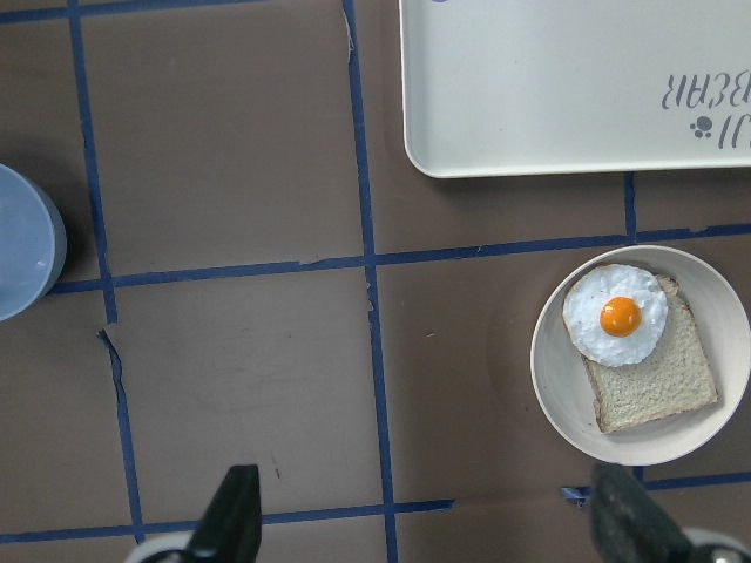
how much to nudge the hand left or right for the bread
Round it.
right: 10 inches
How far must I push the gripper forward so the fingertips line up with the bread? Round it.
around 13 inches
